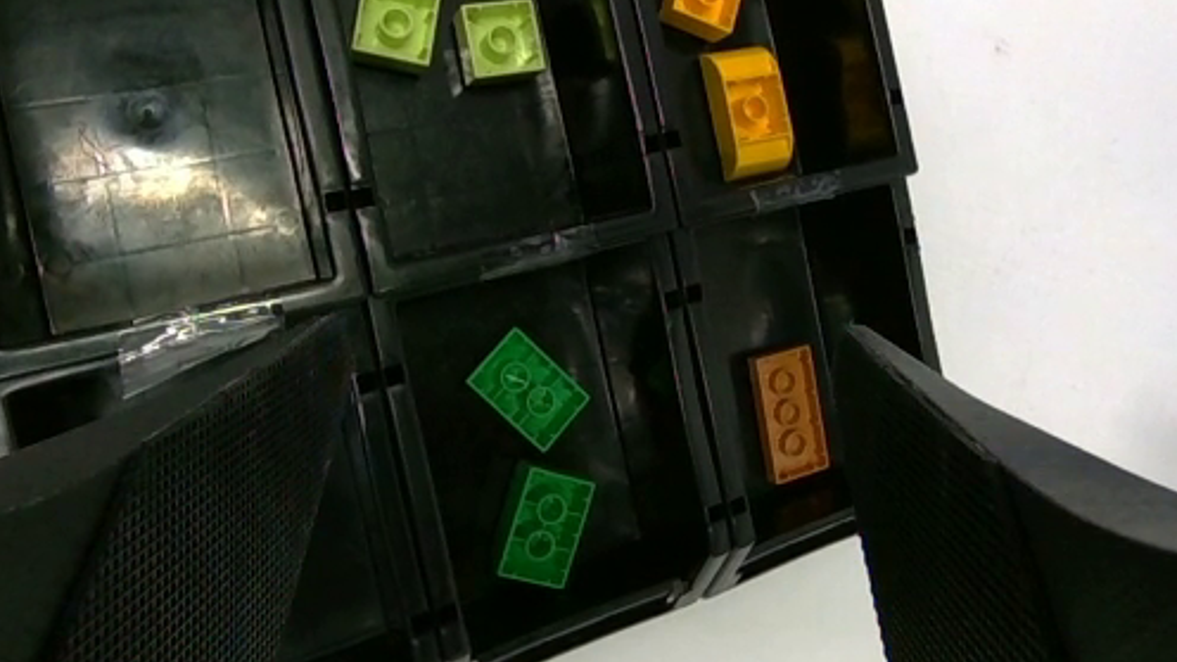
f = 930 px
To avoid crossing, the arm entering from the image's left edge should take which object, the green lego at (518, 378) or the orange brick at (793, 430)? the green lego
If the green lego at (518, 378) and the orange brick at (793, 430) are sorted by x with reverse=False, which ends up last, the orange brick at (793, 430) or the green lego at (518, 378)? the orange brick
